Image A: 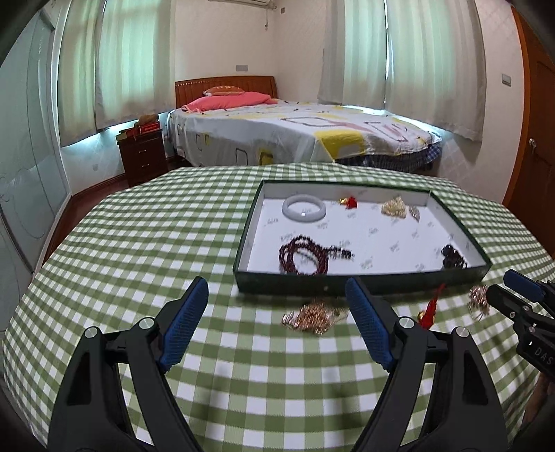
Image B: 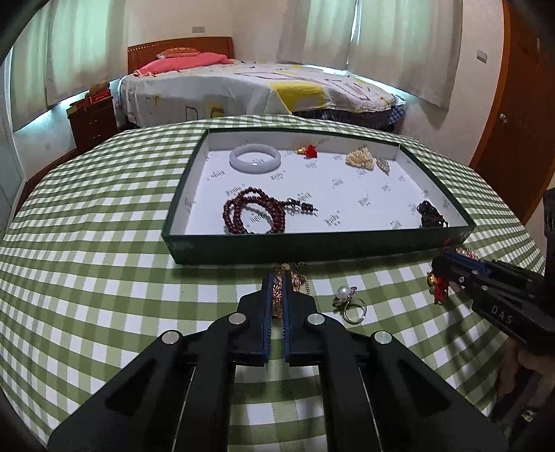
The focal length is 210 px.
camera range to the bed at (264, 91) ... 0.47m
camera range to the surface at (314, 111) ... 0.60m
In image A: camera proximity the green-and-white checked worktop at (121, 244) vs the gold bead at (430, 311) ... The gold bead
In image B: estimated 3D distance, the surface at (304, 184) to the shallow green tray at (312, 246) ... 0.11m
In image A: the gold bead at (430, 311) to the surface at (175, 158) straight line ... 2.44m
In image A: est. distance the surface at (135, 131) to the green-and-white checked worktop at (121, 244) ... 1.92m
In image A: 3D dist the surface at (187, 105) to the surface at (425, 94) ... 2.21m
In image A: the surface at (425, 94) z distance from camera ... 1.13m
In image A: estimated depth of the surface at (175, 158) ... 2.07m
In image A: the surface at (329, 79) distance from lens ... 1.79m
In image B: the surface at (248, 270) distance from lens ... 0.16m
